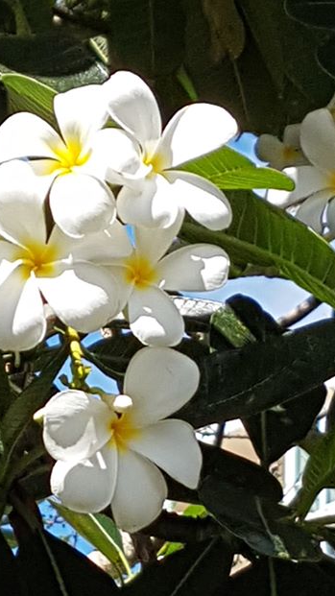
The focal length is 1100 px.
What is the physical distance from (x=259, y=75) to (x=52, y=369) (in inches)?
20.8

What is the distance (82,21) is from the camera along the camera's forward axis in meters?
1.14

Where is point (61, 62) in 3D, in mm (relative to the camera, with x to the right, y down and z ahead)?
(-63, -140, 652)

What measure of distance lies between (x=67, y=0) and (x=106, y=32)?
0.11 metres

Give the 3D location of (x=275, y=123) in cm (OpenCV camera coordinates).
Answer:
(10, -16, 104)

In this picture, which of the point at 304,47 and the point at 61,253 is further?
the point at 304,47

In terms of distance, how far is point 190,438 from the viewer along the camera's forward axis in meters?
0.56

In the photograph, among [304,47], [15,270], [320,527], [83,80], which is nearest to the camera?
[15,270]

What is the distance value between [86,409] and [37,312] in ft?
0.21

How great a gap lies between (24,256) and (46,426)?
0.26 ft

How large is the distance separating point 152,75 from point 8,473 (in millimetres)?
390

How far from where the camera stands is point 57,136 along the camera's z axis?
0.53 m

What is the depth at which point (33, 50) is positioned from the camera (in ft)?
2.17

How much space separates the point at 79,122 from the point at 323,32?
1.52 feet

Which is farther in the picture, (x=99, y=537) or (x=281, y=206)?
(x=99, y=537)

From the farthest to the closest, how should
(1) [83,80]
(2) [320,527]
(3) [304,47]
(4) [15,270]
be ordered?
(3) [304,47] > (2) [320,527] > (1) [83,80] > (4) [15,270]

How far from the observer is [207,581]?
74cm

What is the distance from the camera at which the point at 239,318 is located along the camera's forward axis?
2.69 ft

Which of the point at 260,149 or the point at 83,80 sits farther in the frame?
the point at 260,149

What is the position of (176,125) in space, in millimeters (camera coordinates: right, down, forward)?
(4, -85, 541)

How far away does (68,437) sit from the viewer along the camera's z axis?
1.71ft

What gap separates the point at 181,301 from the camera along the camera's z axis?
3.16 feet

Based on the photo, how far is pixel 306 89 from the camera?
932 mm
